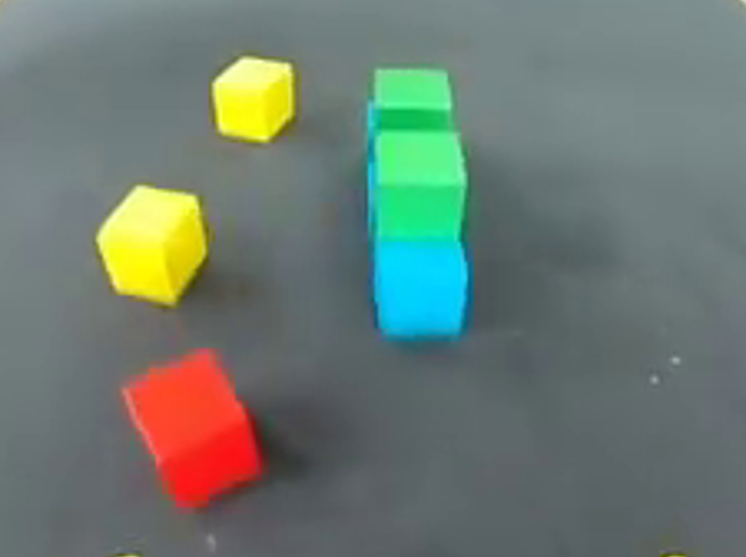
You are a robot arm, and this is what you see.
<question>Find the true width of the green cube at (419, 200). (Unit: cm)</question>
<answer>3.0</answer>
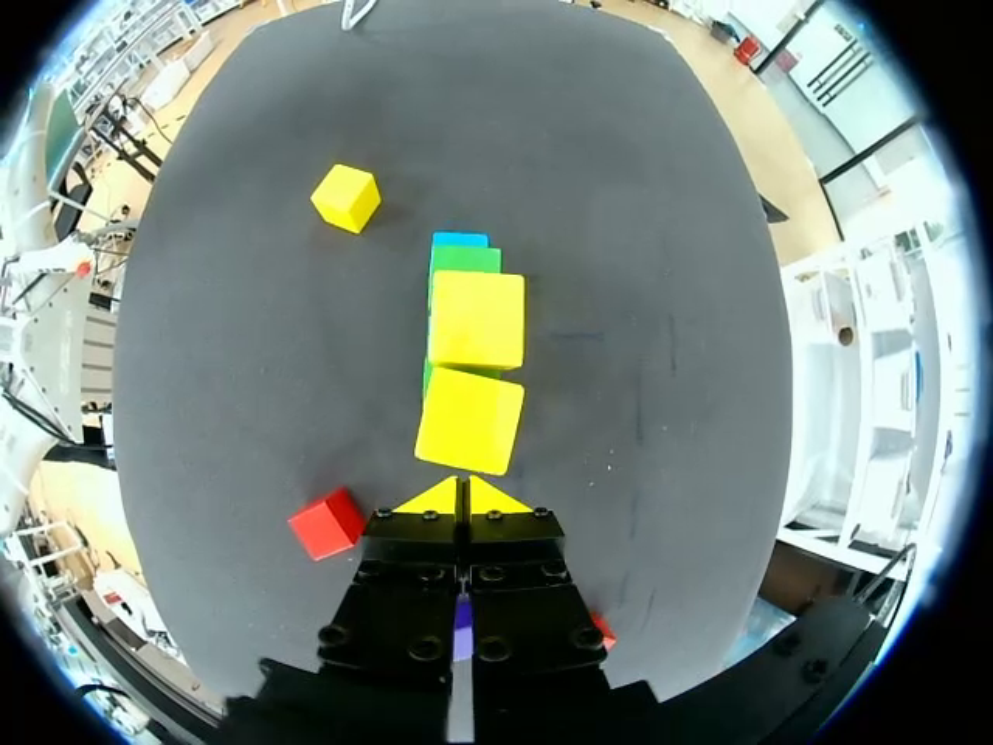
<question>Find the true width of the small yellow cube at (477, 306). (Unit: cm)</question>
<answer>2.9</answer>
